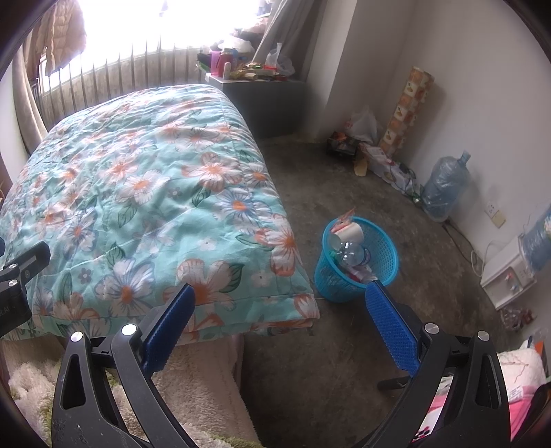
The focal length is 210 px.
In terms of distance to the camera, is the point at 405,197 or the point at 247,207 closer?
the point at 247,207

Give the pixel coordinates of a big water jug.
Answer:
(444,186)

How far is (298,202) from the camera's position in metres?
1.033

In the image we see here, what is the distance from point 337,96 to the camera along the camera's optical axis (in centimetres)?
125.4

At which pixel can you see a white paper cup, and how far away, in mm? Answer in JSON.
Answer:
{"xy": [350, 234], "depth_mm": 648}

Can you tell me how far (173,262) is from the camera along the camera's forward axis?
190 mm

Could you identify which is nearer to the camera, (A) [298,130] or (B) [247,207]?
(B) [247,207]

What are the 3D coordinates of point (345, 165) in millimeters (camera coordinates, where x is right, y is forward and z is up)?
(434, 1373, 431)

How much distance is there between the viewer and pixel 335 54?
3.302ft

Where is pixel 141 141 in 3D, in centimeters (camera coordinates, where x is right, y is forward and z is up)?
(-25.1, 29.5, 15.5)

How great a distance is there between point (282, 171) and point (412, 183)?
35.87 inches

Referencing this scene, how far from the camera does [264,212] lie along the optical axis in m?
0.260

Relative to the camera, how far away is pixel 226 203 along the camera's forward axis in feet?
0.816

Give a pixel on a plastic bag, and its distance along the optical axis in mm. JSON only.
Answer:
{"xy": [363, 124], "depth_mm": 1415}

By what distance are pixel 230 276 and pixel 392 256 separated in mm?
634

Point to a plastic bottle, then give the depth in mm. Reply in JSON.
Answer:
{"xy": [350, 253], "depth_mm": 630}

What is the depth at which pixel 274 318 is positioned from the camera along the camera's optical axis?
21.2cm

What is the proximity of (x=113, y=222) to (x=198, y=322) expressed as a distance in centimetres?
15.5

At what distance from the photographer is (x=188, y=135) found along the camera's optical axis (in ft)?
1.021

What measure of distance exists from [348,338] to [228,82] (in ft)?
4.387

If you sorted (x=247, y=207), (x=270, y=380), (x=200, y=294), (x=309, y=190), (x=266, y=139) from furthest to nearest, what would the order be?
(x=266, y=139), (x=309, y=190), (x=270, y=380), (x=247, y=207), (x=200, y=294)
